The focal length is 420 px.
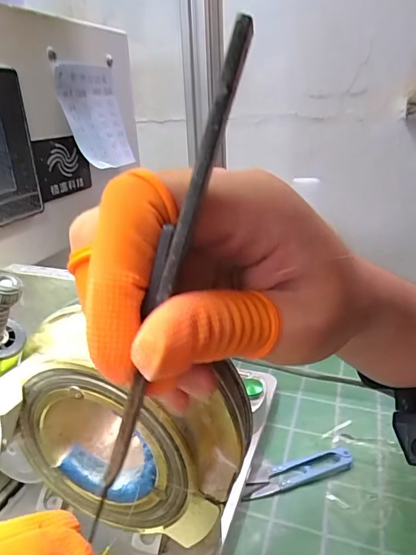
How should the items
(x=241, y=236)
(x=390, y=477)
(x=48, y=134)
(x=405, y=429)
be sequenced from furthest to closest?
1. (x=390, y=477)
2. (x=48, y=134)
3. (x=405, y=429)
4. (x=241, y=236)

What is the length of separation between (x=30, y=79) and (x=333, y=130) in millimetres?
492

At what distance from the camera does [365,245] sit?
0.674 meters

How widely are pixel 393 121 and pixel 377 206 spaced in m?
0.126

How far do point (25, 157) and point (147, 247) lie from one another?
0.606 feet

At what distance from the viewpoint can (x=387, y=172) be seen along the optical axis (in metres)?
0.621

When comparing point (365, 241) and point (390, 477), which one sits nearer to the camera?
point (390, 477)

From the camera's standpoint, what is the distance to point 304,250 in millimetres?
135

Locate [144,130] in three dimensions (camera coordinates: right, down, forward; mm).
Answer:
(-110, -254, 717)

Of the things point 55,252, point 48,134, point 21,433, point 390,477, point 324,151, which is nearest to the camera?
point 21,433

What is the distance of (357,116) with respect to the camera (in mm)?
629

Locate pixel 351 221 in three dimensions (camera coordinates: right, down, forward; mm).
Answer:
(230, -90, 667)

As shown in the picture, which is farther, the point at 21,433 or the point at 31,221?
the point at 31,221

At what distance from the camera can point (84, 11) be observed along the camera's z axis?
644mm

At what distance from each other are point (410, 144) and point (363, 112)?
9.2 centimetres

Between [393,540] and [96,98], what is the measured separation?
1.282 feet

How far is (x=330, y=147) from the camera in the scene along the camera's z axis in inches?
25.46

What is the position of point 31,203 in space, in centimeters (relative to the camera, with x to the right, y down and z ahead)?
(-11.1, -4.7, 26.3)

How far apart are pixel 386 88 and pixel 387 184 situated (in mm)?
147

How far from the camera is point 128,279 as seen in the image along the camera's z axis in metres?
0.107

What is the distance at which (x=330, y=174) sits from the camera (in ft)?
2.121

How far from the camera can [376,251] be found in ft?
2.215

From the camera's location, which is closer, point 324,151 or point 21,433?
point 21,433
